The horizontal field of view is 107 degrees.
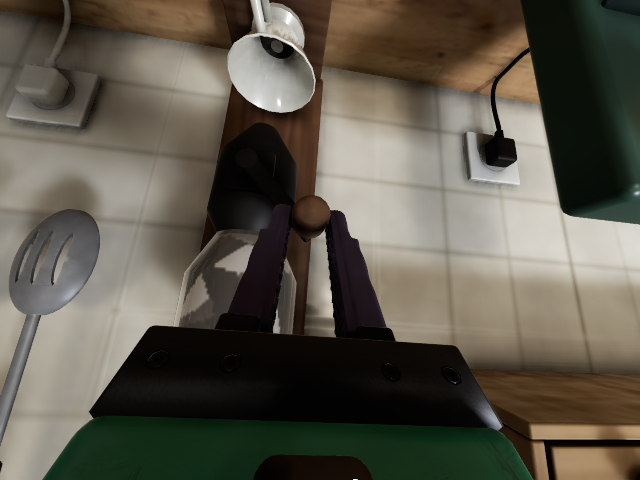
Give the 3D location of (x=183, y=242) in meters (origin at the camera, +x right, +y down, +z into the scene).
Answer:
(-0.167, 0.003, 0.294)

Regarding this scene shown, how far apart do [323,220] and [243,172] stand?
93mm

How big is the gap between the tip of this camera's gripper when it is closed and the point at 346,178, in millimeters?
196

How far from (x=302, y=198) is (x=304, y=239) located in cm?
4.3

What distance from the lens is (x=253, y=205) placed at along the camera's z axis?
201 millimetres

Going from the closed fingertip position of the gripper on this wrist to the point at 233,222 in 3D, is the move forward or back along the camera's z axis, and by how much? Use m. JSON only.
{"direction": "forward", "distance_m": 0.038}

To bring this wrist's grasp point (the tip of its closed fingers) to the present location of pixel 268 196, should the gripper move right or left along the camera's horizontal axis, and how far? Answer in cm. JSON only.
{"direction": "left", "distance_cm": 3.2}

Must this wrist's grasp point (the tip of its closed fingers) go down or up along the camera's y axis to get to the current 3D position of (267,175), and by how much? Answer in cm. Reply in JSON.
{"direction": "up", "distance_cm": 3.5}

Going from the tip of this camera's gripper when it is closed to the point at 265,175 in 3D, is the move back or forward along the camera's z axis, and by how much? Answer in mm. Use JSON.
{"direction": "forward", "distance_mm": 20}

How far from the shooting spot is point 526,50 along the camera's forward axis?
1.112 feet

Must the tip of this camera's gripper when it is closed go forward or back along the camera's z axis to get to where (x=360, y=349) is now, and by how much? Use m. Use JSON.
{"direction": "back", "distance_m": 0.107}

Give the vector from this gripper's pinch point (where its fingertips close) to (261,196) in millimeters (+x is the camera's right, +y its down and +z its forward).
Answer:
(-42, -22, 38)

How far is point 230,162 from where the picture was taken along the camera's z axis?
20.3 centimetres

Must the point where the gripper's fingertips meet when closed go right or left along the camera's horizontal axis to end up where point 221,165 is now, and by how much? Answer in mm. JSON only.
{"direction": "left", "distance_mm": 82}

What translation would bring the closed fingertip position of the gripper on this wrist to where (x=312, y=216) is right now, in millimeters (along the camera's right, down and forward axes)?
(3, 1, -27)

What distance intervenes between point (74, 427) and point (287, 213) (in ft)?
1.035

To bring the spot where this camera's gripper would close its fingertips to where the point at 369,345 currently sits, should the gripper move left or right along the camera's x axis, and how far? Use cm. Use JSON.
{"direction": "right", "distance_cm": 2.0}

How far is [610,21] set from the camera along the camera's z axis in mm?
160

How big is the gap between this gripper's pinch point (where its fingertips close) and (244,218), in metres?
0.067

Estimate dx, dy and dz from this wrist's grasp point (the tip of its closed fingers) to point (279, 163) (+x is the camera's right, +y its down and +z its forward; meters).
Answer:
(-0.030, -0.056, 0.055)
